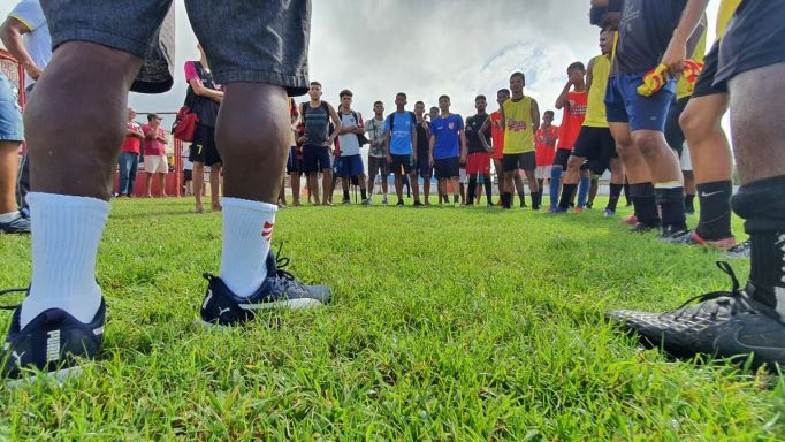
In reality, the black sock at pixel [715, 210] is eleven centimetres wide.
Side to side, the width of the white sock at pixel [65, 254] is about eleven centimetres.
